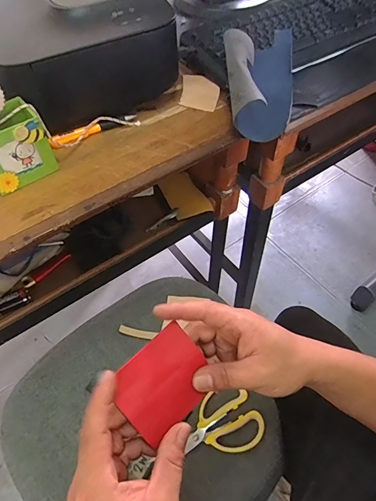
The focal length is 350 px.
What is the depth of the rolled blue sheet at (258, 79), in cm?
51.9
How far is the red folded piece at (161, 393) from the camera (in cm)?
28.6
